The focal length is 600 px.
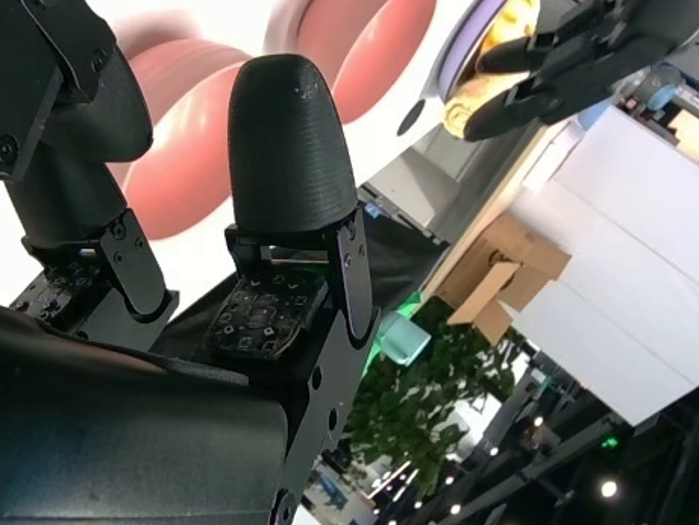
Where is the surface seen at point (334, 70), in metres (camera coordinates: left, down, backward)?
(0.010, -0.124, -0.384)

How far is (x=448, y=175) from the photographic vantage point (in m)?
2.135

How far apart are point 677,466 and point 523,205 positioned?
7.859 ft

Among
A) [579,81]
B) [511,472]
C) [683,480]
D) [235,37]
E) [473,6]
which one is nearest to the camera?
[579,81]

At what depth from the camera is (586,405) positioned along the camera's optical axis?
4.346 metres

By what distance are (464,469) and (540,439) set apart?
606 mm

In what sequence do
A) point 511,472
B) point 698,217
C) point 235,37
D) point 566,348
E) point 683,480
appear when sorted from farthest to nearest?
point 511,472
point 683,480
point 566,348
point 698,217
point 235,37

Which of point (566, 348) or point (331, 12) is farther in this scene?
point (566, 348)

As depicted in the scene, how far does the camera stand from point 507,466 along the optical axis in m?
4.558

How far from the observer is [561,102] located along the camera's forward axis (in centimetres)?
31.6

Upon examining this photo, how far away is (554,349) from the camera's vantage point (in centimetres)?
237.5

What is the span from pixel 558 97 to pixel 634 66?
0.037 m

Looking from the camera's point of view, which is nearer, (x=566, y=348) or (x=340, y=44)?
(x=340, y=44)

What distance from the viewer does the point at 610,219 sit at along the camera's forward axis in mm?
2134

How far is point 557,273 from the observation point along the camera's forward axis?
7.104ft

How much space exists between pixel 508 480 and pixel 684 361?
103.17 inches

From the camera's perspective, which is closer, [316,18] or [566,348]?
[316,18]

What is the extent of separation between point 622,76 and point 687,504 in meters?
3.858

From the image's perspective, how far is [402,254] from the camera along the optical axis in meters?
1.153

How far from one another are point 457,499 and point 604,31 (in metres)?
4.729

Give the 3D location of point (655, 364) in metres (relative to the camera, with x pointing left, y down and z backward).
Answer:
(-1.096, 0.367, -2.223)

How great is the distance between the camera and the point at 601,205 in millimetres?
2137

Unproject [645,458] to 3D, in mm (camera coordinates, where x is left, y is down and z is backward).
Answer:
(-1913, 1275, -4012)
